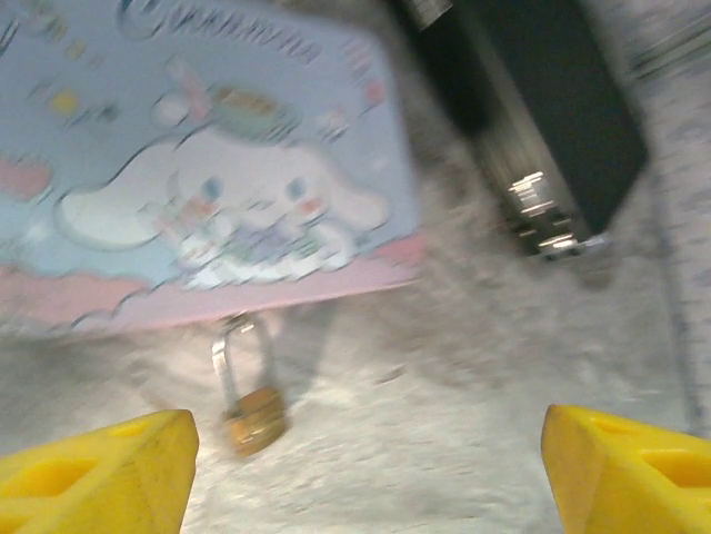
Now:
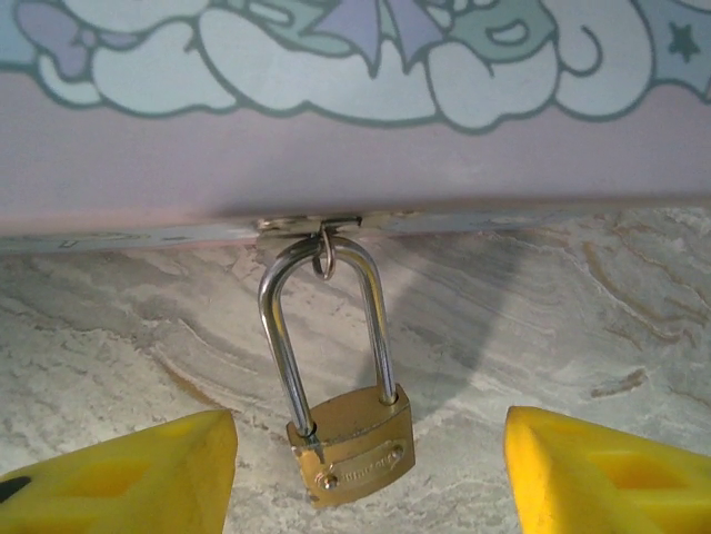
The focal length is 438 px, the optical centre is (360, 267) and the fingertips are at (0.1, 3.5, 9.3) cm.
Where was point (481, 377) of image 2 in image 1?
[320, 380]
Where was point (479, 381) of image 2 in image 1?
[319, 382]
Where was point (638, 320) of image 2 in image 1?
[397, 340]
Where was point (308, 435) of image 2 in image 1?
[236, 414]
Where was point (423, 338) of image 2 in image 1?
[288, 362]
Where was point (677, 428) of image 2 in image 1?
[425, 395]
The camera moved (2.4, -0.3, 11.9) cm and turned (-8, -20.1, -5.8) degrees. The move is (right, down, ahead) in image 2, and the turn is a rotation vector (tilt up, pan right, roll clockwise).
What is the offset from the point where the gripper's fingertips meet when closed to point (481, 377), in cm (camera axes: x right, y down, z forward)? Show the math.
Match in image 1: (320, 380)
Lens distortion: small
With the camera's turn undone = (320, 380) rotated by (8, 20.1, 5.8) degrees = (467, 322)
Shift in y = 322 − 377 = -55 px
Pixels from centre = 322 − 267 = 55 px
Depth = (focal length × move down − pixels from centre × move ahead) / shift = (438 × (-0.3) − 55 × 11.9) / (-55) = (-131.4 − 654.5) / (-55) = -785.9 / (-55) = 14.3 cm
Right of the camera = (x − centre x) × depth / focal length = (481 − 360) × 14.3 / 438 = 4.0 cm
Down from the camera = (y − centre y) × depth / focal length = (377 − 267) × 14.3 / 438 = 3.6 cm
From the fingertips = (right, down, depth) − fingertips = (4.0, 3.6, 14.3) − (0.1, 3.5, 9.3) = (3.9, 0.1, 5.0) cm
Would closing now pinch that exact spot? no
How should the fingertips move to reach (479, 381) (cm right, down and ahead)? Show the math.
Match in image 1: (319, 382)
Lens distortion: small
With the camera's turn undone = (319, 382) rotated by (8, 20.1, 5.8) degrees = (466, 323)
Shift in y = 323 − 381 = -58 px
Pixels from centre = 323 − 267 = 56 px
Depth = (focal length × move down − pixels from centre × move ahead) / shift = (438 × (-0.3) − 56 × 11.9) / (-58) = (-131.4 − 666.4) / (-58) = -797.8 / (-58) = 13.8 cm
Right of the camera = (x − centre x) × depth / focal length = (479 − 360) × 13.8 / 438 = 3.7 cm
Down from the camera = (y − centre y) × depth / focal length = (381 − 267) × 13.8 / 438 = 3.6 cm
From the fingertips = (right, down, depth) − fingertips = (3.7, 3.6, 13.8) − (0.1, 3.5, 9.3) = (3.6, 0.1, 4.5) cm
Would closing now pinch that exact spot? no
